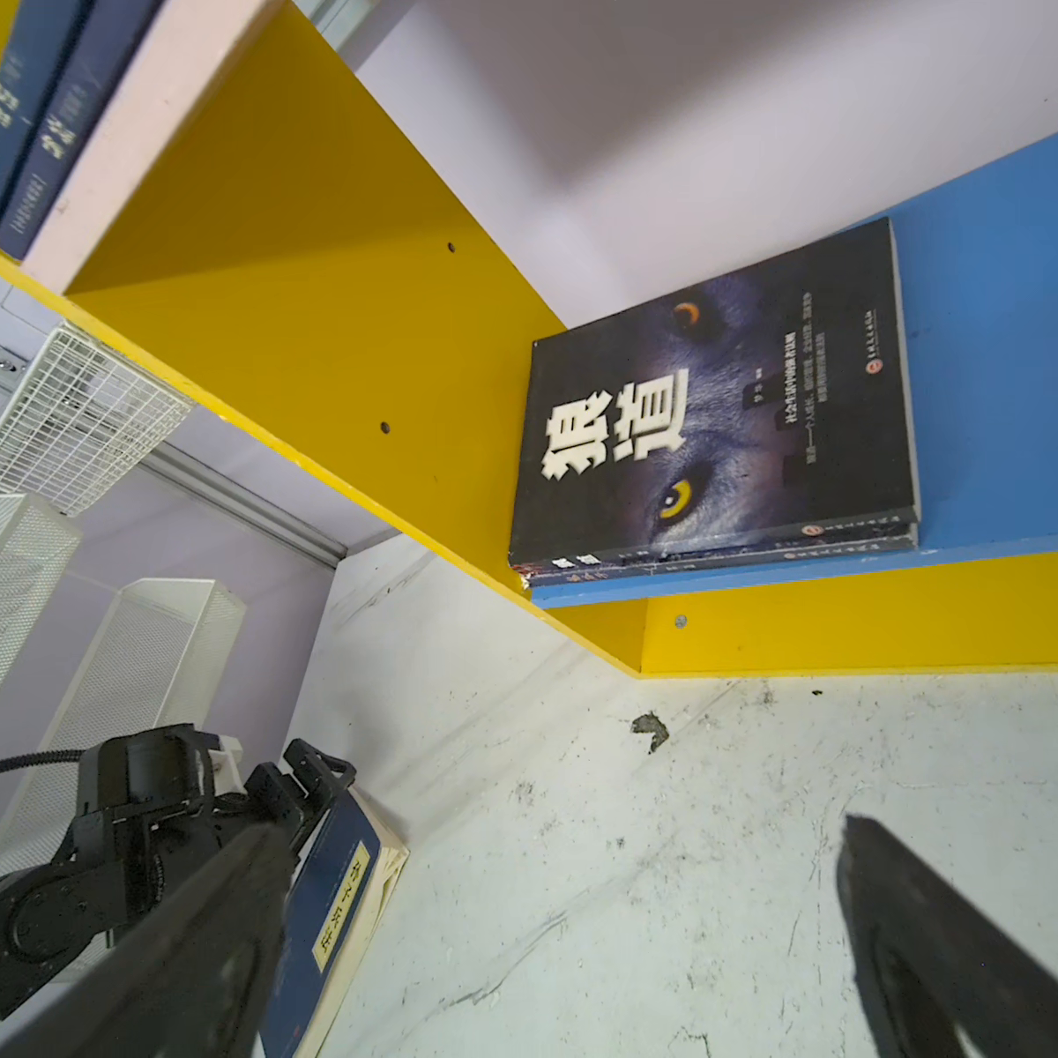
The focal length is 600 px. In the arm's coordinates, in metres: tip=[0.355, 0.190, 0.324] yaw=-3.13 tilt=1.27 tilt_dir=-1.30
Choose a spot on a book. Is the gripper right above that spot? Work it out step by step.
Book: pixel (8, 119)
Where the gripper would land: (968, 976)
Gap right in the image: about -0.070 m
Gap up in the image: about 0.144 m
Image right, in the arm's axes = (cos(yaw), sin(yaw)) = (cos(-3.13), sin(-3.13)) = (-1.000, -0.012)
Image up, in the arm's axes = (-sin(yaw), cos(yaw)) = (0.012, -1.000)
Move = gap right * image right + gap up * image up = -0.070 * (-1.000, -0.012) + 0.144 * (0.012, -1.000) = (0.072, -0.143) m
New position = tip + move = (0.355, 0.190) + (0.072, -0.143) = (0.427, 0.047) m
Distance to move = sqrt(0.072^2 + (-0.143)^2) = 0.160 m
Lined up (within 0.02 m)? 0.160 >= 0.02, so no
